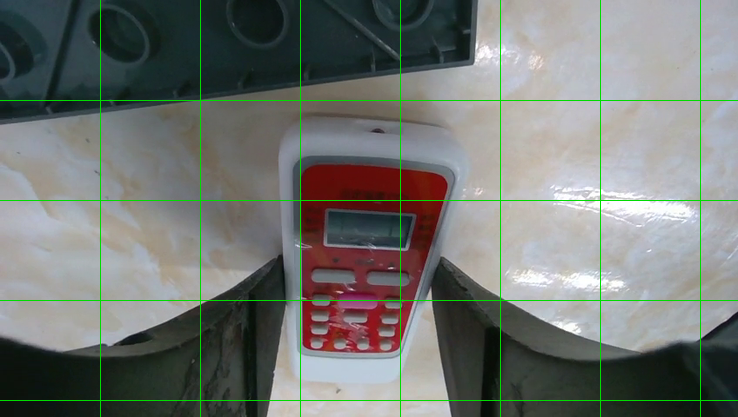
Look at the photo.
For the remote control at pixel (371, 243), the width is 5.1 centimetres.
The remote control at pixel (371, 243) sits 12.1 centimetres from the camera.
